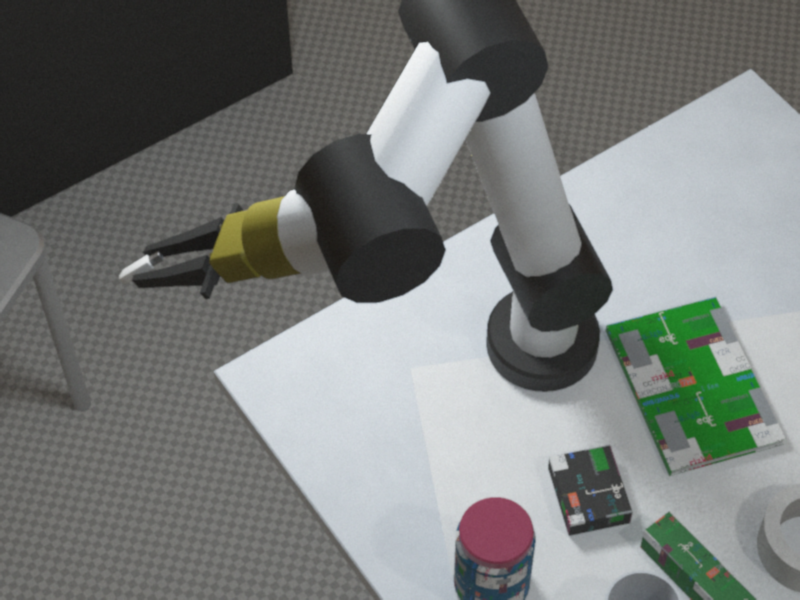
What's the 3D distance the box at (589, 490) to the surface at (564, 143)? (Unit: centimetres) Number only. 139
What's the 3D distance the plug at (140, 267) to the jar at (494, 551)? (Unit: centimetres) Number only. 46
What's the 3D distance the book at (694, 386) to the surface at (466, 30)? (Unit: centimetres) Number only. 66
